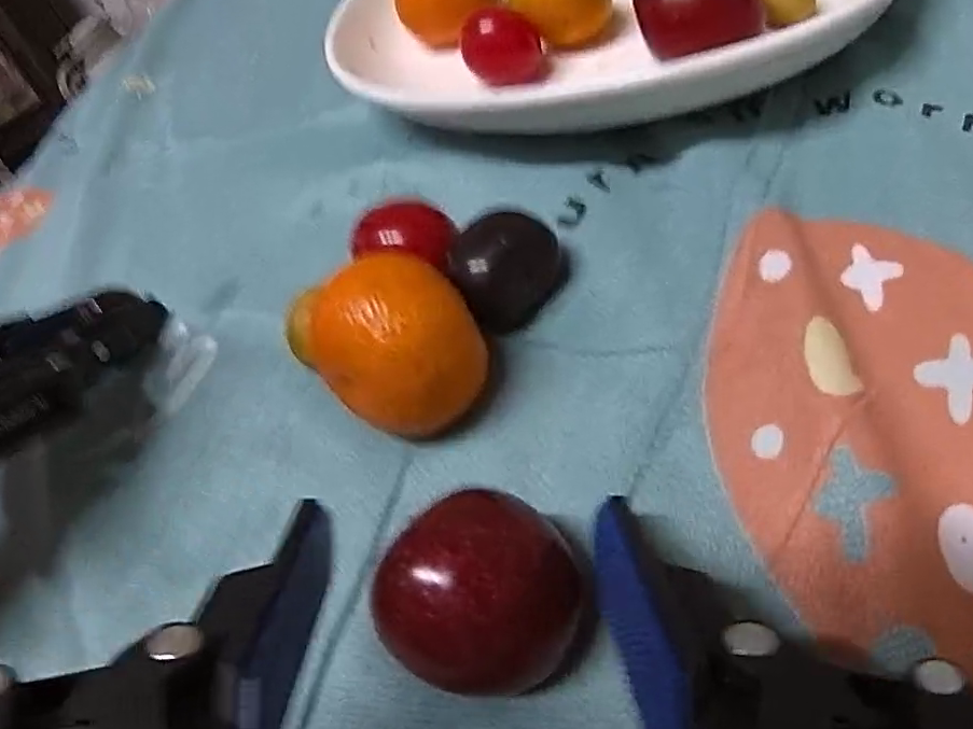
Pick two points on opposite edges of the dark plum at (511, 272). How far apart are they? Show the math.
Real size ~ 2.9 cm
Opposite edges: (472, 221), (541, 310)
Size in the image = sqrt((541 - 472)**2 + (310 - 221)**2) = 113 px
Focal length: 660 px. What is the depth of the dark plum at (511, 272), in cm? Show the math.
Depth = focal length * real size / size in the image = 660 * 2.9 / 113 = 16.9 cm
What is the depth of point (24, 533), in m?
0.214
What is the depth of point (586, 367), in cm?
15.5
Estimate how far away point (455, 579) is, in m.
0.106
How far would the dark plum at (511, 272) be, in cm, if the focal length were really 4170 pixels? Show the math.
Depth = focal length * real size / size in the image = 4170 * 2.9 / 113 = 107.0 cm
